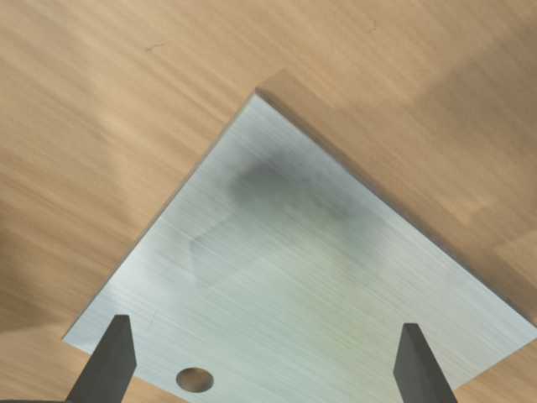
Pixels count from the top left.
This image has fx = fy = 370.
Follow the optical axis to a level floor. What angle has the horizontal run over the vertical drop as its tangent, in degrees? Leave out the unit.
27

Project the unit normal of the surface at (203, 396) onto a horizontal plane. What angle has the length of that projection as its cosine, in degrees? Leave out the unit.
89

